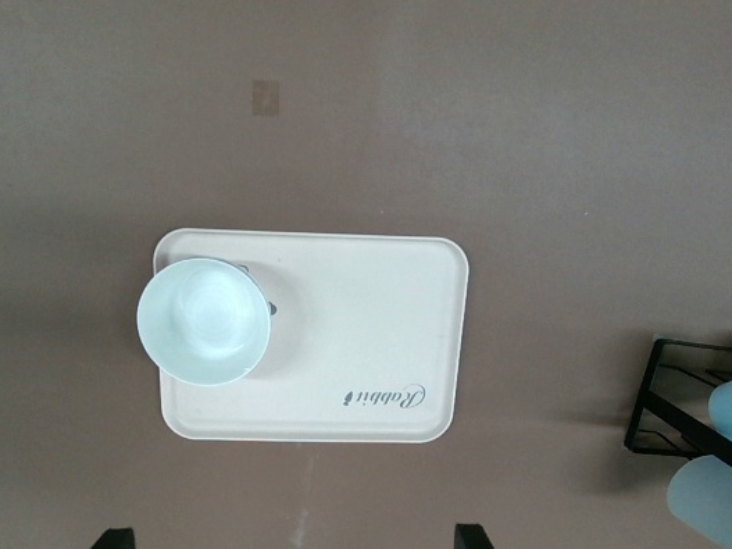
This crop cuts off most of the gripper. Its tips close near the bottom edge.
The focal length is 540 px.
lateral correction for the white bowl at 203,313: Left
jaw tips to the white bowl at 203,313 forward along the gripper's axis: 36.5 cm
